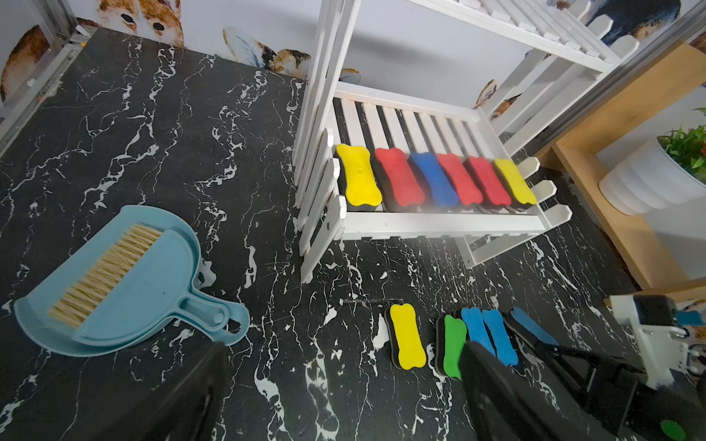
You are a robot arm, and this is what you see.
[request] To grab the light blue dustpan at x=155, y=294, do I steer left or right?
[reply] left
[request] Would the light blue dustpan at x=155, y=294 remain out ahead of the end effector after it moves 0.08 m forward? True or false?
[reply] true
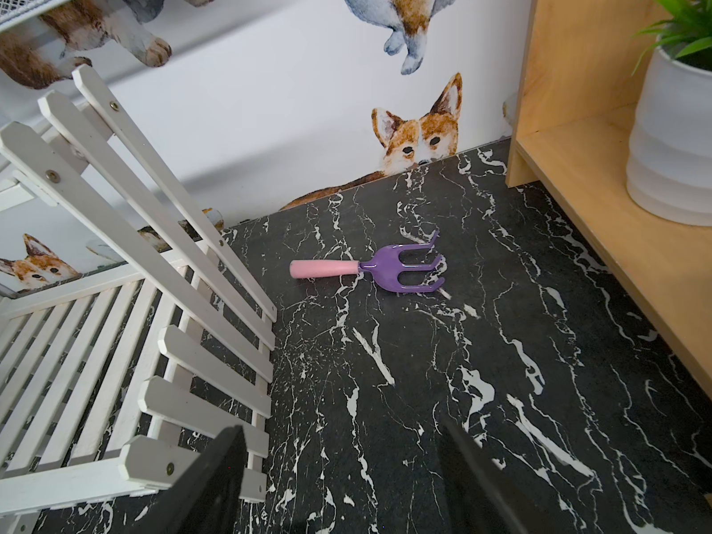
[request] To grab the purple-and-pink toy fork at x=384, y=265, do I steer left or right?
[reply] right
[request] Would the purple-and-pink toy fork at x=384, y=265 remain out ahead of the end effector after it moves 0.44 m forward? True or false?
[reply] false
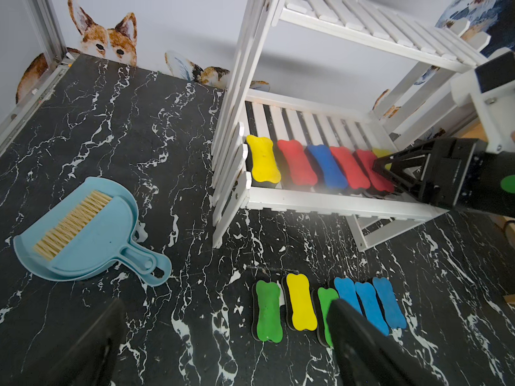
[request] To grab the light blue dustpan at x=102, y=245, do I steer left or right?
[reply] left
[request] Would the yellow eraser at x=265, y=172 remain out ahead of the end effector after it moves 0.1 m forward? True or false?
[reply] true
